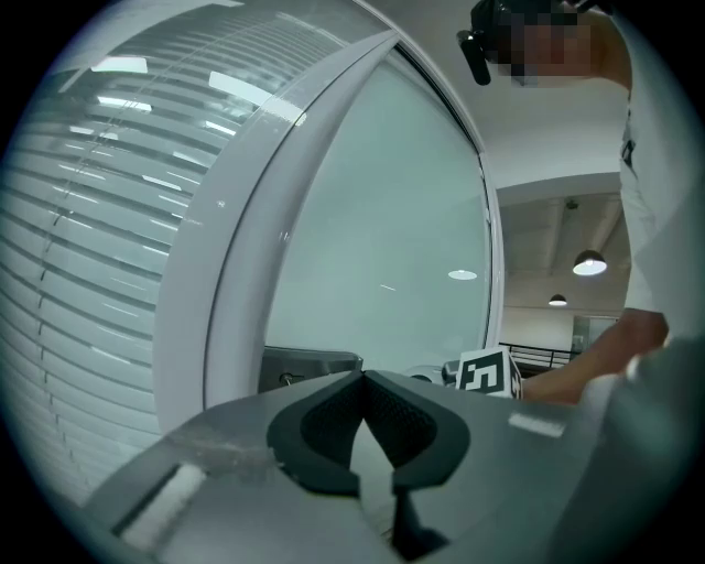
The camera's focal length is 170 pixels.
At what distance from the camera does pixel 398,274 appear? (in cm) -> 33 cm
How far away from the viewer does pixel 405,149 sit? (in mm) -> 373 mm
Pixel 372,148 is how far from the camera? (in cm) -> 30 cm
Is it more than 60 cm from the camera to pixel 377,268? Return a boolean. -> False
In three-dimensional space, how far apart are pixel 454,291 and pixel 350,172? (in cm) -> 46 cm
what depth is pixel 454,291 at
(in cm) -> 49 cm
